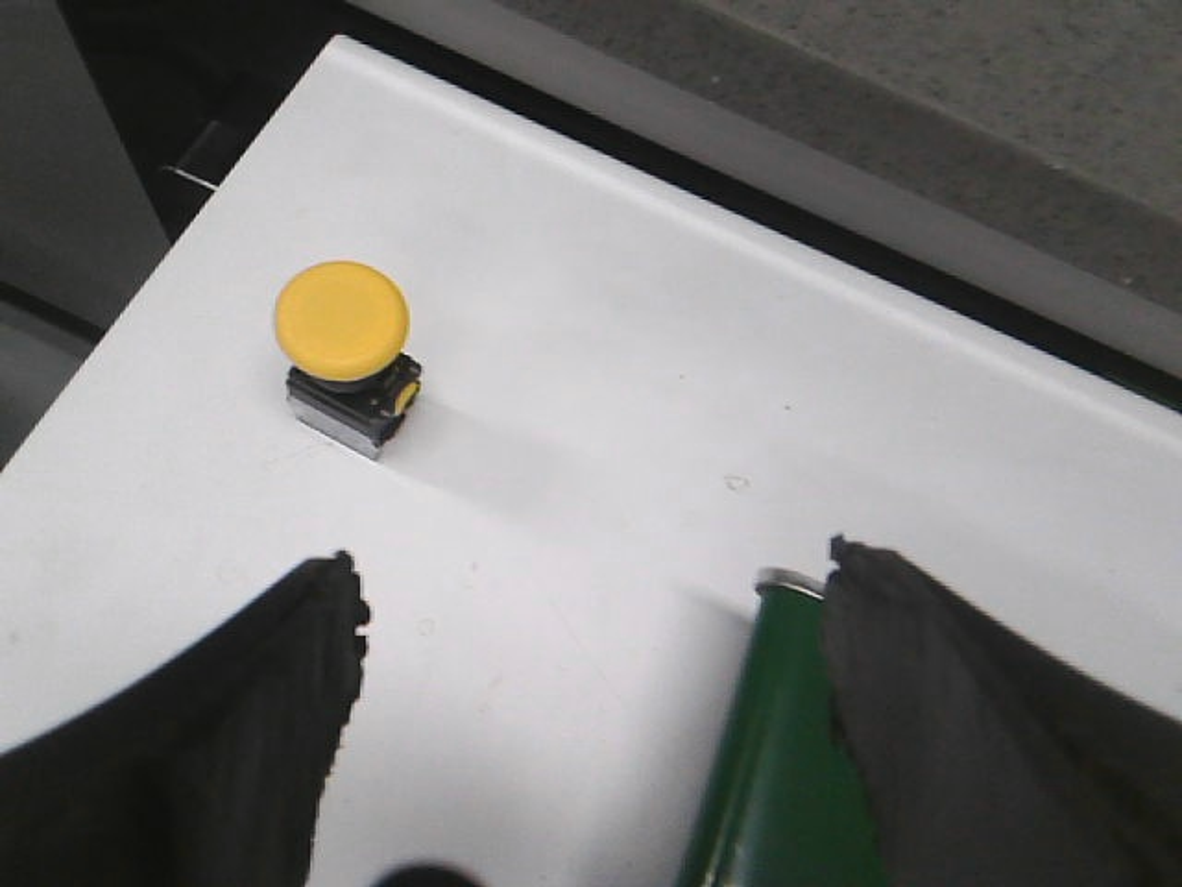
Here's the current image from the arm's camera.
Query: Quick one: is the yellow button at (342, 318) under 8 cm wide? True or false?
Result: True.
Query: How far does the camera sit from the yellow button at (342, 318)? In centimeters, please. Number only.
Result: 26.4
